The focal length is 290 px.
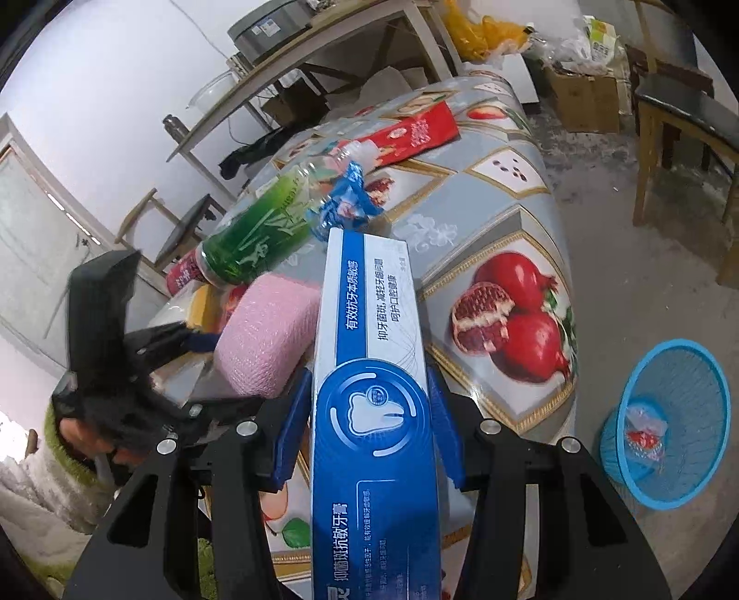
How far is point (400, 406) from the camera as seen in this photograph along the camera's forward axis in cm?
10.1

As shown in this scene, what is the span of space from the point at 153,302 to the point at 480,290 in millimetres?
1963

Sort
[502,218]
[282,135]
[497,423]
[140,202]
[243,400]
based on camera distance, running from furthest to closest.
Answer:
[140,202], [282,135], [502,218], [243,400], [497,423]

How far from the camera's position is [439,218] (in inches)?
8.31

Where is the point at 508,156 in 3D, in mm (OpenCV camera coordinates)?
(132, -137, 214)

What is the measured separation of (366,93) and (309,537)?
140.5cm

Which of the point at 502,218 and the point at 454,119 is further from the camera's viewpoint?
the point at 454,119

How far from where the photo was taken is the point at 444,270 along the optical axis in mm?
179

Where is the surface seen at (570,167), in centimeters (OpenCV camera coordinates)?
(73.8, -49.5, 74.3)

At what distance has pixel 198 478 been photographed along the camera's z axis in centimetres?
6.1

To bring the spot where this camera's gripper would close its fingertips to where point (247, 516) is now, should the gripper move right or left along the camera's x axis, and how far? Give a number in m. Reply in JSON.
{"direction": "left", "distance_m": 0.027}

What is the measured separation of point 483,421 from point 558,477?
1.24 inches

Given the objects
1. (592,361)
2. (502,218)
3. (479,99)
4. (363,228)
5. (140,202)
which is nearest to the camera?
(502,218)

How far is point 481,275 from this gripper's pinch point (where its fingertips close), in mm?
93

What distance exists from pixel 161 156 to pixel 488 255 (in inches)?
74.33

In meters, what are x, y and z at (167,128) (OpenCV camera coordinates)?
(-0.859, -0.762, 0.820)

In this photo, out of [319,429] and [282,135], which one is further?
[282,135]

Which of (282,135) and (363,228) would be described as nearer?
(363,228)

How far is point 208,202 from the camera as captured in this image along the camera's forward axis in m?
1.242

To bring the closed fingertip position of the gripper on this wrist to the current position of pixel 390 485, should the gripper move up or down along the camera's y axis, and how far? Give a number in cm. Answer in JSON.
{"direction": "down", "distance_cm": 2.7}

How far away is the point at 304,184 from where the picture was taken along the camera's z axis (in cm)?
25.5

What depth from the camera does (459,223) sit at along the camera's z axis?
19.5 cm

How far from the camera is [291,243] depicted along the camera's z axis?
30.1 centimetres

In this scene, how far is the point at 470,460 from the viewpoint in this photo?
6.7 cm

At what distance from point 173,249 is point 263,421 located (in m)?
1.399

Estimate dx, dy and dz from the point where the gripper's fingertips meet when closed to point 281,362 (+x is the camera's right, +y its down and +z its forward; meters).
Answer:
(-0.057, 0.002, 0.050)

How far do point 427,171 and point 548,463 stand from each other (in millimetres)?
266
